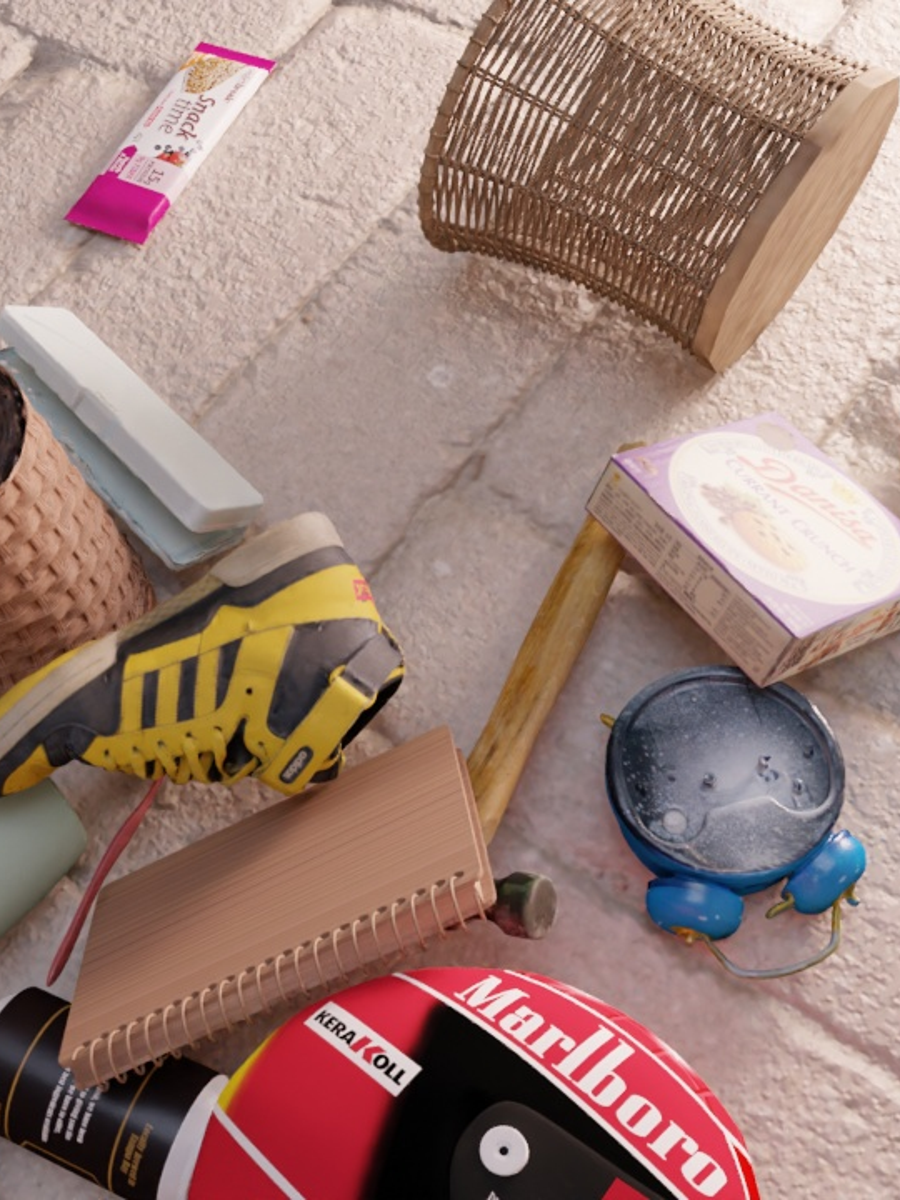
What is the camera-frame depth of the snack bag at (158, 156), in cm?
112.2
